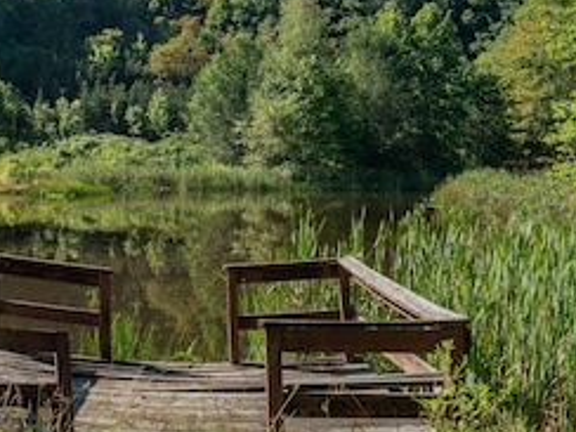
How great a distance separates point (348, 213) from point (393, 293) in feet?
76.1

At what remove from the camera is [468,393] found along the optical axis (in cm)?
411

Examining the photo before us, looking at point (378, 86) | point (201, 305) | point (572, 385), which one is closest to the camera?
point (572, 385)

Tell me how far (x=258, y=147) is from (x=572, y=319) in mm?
37280

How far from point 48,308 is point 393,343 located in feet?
10.4

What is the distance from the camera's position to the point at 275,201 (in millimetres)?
33265

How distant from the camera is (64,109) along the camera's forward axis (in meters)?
54.2

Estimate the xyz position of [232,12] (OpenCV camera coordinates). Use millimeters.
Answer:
(-5261, -18800, 76544)

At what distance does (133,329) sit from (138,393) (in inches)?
126

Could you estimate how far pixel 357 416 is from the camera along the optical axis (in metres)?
4.21

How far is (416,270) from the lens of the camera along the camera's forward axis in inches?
289

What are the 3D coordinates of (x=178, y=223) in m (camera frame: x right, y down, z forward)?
(-3.31, 0.21, 24.64)

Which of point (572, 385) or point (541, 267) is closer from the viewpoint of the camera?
point (572, 385)

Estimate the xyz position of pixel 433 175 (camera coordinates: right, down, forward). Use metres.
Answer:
(6.66, -1.94, 41.03)

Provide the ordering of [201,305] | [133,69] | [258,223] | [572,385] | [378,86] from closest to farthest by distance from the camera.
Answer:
[572,385], [201,305], [258,223], [378,86], [133,69]

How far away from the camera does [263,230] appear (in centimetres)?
2337

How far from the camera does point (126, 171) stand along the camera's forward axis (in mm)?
42996

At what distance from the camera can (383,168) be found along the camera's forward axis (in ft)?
140

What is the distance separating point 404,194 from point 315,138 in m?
6.96

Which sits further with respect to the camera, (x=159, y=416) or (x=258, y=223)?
(x=258, y=223)

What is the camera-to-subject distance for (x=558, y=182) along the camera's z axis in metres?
25.7

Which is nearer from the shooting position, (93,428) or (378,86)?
(93,428)

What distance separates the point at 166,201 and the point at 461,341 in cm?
2892
